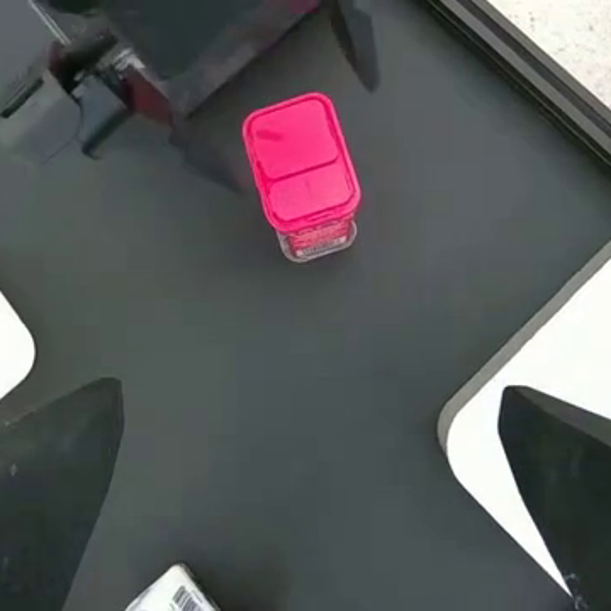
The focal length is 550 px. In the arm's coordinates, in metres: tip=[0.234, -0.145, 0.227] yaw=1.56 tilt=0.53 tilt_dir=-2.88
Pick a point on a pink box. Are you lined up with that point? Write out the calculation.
Pink box: pixel (294, 143)
Spot straight below the gripper: (343, 395)
Gap right in the picture ≈ -0.021 m
Gap up in the picture ≈ 0.127 m
Picture right, in the arm's axes = (cos(yaw), sin(yaw)) = (cos(1.56), sin(1.56)) = (0.011, 1.000)
Picture up, in the arm's axes = (-sin(yaw), cos(yaw)) = (-1.000, 0.011)
Move = gap right × picture right + gap up × picture up = -0.021 × (0.011, 1.000) + 0.127 × (-1.000, 0.011) = (-0.127, -0.020) m
New position = tip + move = (0.234, -0.145) + (-0.127, -0.020) = (0.107, -0.165) m
Distance to move = √((-0.127)² + (-0.020)²) = 0.129 m
Lined up (within 0.02 m)? 0.129 ≥ 0.02, so no
